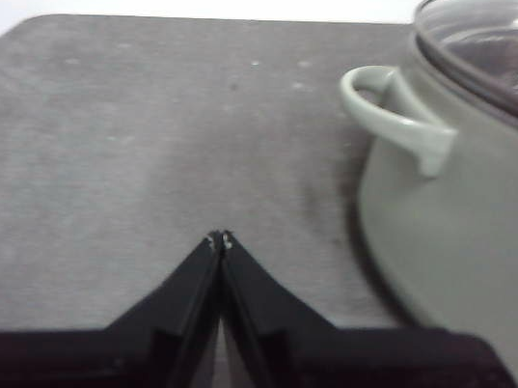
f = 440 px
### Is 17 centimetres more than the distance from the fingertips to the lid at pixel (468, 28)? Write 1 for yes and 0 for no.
0

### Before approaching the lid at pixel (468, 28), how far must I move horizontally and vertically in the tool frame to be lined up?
right: 16.5 centimetres; up: 4.9 centimetres

